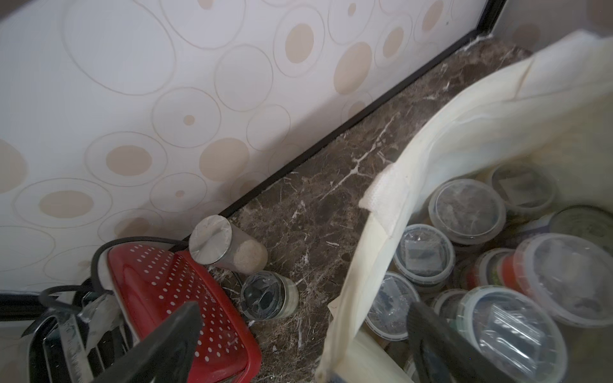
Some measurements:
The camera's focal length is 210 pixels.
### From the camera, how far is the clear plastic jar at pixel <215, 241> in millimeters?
roughly 311 millimeters

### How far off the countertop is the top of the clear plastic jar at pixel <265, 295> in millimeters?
roughly 113 millimeters

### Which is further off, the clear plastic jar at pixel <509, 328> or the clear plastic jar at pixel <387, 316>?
the clear plastic jar at pixel <387, 316>

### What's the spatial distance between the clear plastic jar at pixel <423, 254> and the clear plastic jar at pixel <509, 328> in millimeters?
roughly 98 millimeters

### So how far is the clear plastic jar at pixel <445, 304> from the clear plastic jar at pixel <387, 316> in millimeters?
roughly 64 millimeters

